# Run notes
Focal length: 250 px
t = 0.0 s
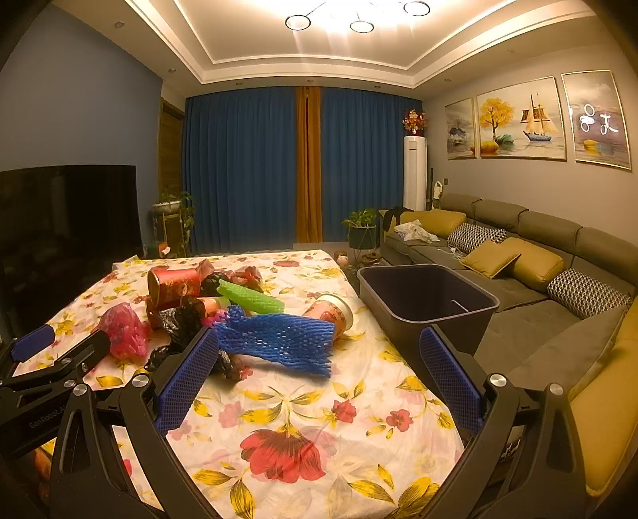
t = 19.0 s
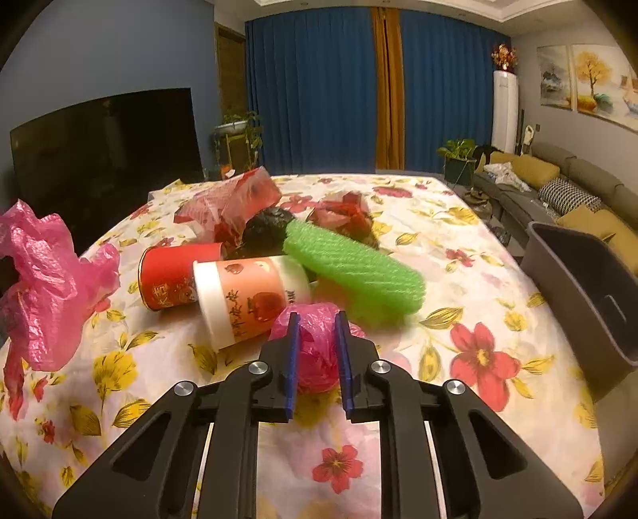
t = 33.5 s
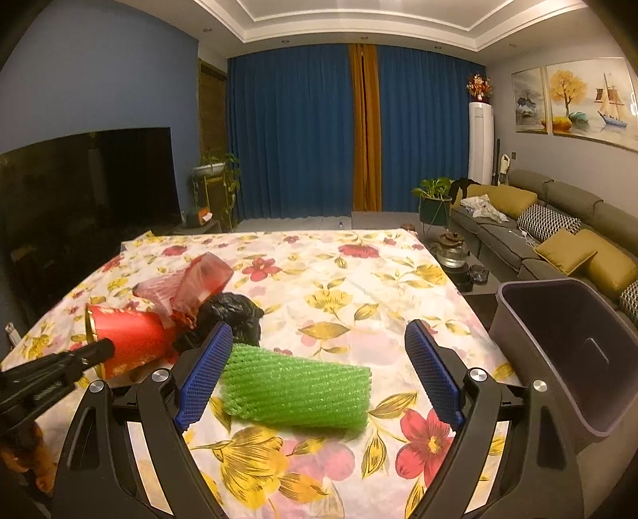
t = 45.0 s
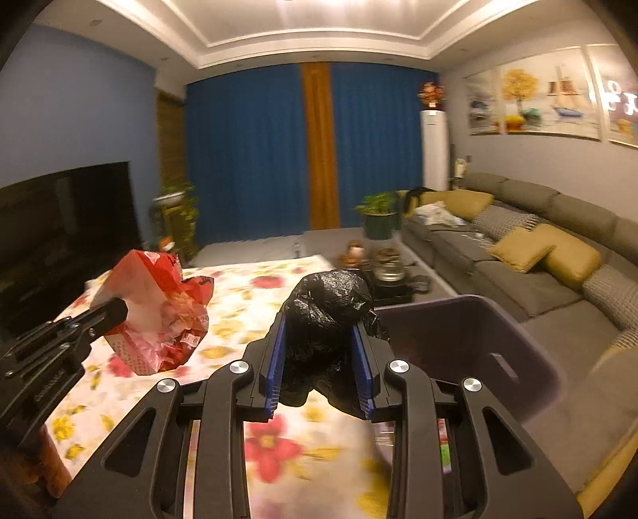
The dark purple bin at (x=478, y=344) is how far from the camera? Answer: 0.31 m from the camera.
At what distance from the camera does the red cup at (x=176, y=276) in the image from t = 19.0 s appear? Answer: Looks like 0.20 m.
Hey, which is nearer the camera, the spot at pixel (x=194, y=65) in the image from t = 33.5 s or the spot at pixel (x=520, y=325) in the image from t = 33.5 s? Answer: The spot at pixel (x=520, y=325) in the image from t = 33.5 s is the nearer one.
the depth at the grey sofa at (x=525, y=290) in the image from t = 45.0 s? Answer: The depth is 0.97 m.
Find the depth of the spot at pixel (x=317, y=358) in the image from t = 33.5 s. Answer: Its depth is about 0.24 m.
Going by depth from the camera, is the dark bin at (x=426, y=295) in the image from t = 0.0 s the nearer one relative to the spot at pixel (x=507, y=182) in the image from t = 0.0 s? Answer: yes
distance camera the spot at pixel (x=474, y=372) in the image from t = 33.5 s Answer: 0.07 m or so.
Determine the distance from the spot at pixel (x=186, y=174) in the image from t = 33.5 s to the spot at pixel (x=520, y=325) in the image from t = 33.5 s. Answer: The distance is about 2.49 m.
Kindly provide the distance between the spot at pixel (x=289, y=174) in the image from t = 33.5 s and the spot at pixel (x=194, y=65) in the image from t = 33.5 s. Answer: Straight line: 1.86 m.
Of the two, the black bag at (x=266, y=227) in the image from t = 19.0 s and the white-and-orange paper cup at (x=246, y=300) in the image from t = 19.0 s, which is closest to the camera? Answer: It's the white-and-orange paper cup.
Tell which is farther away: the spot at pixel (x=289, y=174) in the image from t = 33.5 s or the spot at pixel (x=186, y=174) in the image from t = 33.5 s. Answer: The spot at pixel (x=289, y=174) in the image from t = 33.5 s is further.
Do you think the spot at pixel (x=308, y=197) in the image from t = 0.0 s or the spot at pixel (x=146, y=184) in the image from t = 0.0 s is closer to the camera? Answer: The spot at pixel (x=146, y=184) in the image from t = 0.0 s is nearer the lens.
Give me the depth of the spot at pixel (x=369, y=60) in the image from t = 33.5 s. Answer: It's 2.33 m away.
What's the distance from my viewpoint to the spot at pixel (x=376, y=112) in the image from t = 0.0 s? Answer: 3.11 m, roughly.
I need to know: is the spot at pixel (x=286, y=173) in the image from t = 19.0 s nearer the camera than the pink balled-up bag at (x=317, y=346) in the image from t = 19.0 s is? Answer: no
